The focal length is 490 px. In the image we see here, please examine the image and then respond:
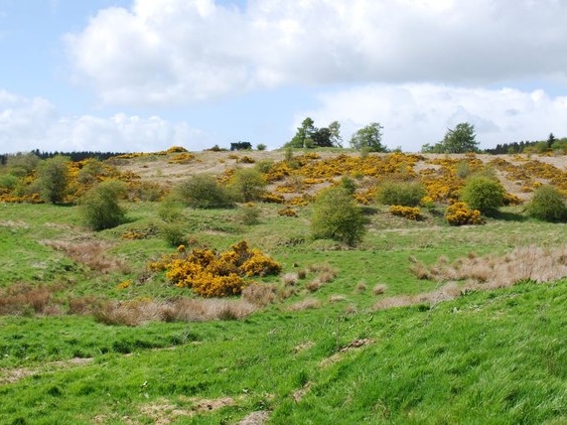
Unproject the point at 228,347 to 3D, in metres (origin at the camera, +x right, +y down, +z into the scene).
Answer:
(-1.59, 3.93, 14.23)

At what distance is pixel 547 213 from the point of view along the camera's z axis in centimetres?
4983

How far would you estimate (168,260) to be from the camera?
1302 inches

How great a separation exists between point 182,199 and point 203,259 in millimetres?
28818

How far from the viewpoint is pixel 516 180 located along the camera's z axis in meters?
69.3

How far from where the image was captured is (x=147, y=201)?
64065mm

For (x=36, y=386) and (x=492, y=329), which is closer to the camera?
(x=492, y=329)

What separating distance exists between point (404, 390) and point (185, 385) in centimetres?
561

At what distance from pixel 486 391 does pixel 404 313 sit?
22.2ft

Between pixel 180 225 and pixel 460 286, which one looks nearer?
pixel 460 286

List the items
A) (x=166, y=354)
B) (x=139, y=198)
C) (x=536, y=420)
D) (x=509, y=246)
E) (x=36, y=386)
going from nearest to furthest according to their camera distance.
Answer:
(x=536, y=420) < (x=36, y=386) < (x=166, y=354) < (x=509, y=246) < (x=139, y=198)

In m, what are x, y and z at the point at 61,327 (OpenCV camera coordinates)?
(-8.07, 4.17, 17.77)

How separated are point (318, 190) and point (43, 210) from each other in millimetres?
35369

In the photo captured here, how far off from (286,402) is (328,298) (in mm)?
16410

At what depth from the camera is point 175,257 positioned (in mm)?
33650

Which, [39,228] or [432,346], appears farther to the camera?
[39,228]

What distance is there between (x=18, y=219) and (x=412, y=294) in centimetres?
4318

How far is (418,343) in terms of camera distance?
9.73m

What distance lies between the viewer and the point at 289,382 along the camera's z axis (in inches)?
395

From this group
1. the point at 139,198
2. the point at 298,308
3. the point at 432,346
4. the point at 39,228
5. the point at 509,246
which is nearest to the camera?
the point at 432,346

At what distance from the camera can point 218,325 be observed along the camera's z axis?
19.1 metres

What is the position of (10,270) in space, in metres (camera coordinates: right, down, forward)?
(-16.65, 3.54, 29.89)

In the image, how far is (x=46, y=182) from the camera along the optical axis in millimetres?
61121
